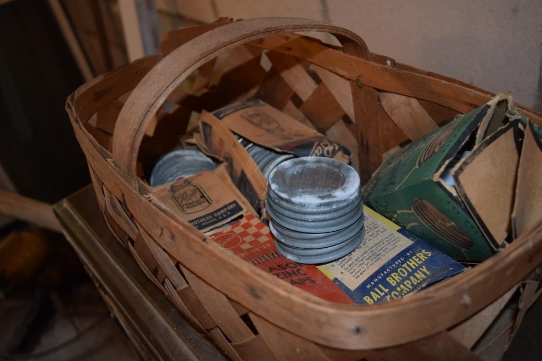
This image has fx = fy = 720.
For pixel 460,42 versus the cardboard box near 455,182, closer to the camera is the cardboard box near 455,182.
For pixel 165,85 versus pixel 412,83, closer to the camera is pixel 165,85.
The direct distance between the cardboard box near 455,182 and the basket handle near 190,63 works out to 9.2 in.
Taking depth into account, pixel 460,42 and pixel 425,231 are 9.4 in apart.
